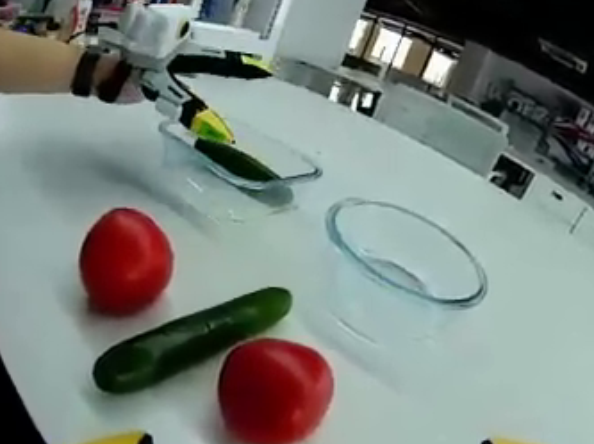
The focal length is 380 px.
Prompt: I'm about to grab the cucumber near (184, 341). How wide is it in centimetres? Format: JSON
Response: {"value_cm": 3.0}

Prompt: Which is farther out, the cucumber near (184, 341) or the red tomato near (275, 384)? Format: JSON
Response: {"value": "cucumber"}

